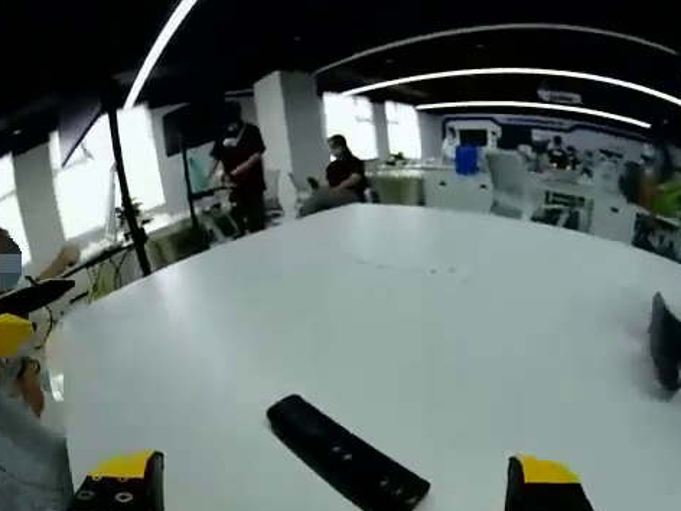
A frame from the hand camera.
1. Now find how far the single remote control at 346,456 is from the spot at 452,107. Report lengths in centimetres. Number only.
705.8
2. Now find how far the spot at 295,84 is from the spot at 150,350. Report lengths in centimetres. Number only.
413.7
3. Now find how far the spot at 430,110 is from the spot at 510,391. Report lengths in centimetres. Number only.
700.3
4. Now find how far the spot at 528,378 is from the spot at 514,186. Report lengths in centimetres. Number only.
185.6
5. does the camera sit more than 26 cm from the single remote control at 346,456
nope
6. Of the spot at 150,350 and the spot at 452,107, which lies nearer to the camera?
spot at 150,350
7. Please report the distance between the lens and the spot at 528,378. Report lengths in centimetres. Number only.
23.9
